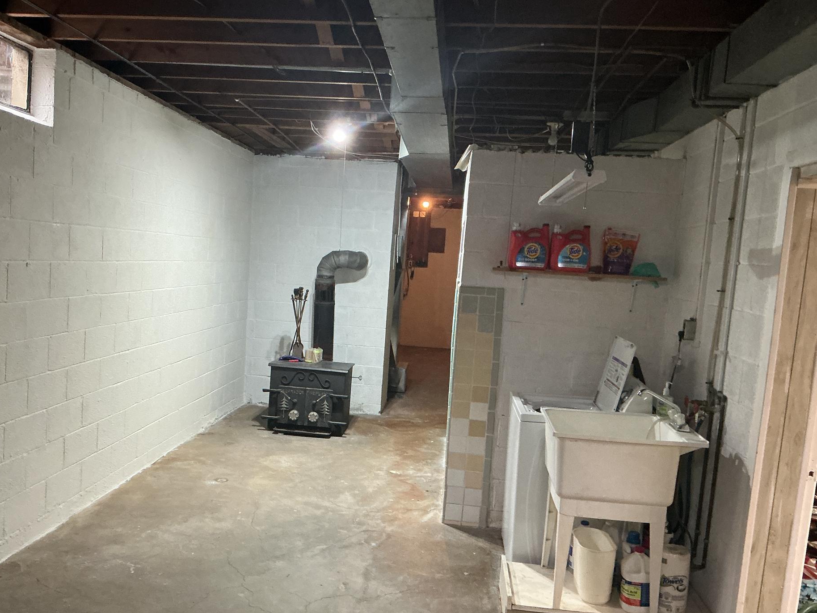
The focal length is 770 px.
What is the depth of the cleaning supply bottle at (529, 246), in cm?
449.1
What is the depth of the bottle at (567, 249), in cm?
446.2
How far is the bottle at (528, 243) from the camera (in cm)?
449.1
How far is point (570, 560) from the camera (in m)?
3.835
